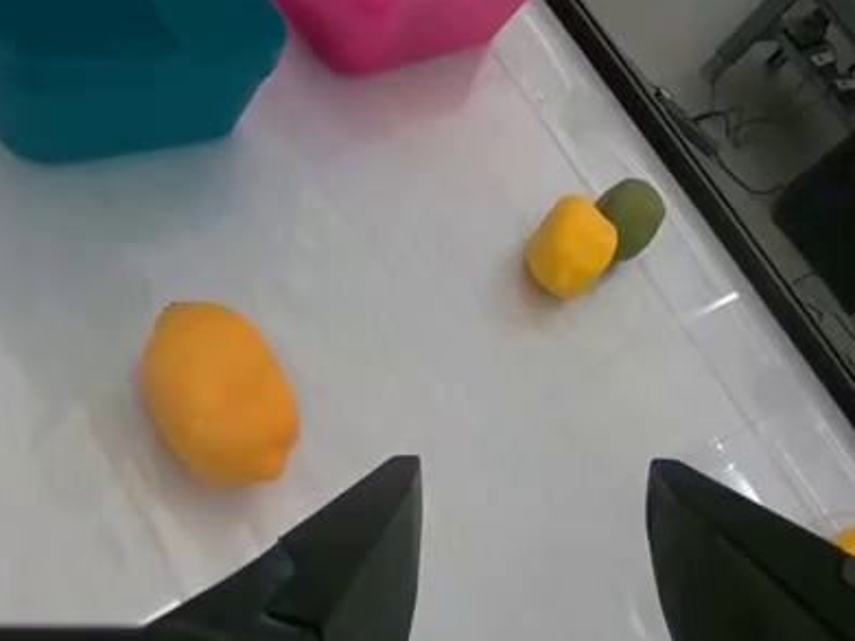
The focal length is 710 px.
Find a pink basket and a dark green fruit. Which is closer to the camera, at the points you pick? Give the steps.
Pink basket: pixel (370, 29), depth ≈ 40.0 cm
Dark green fruit: pixel (633, 204), depth ≈ 44.9 cm
Depths: 40.0 < 44.9
Closer: pink basket
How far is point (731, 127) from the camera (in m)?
2.577
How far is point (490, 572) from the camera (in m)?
0.325
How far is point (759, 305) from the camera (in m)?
0.544
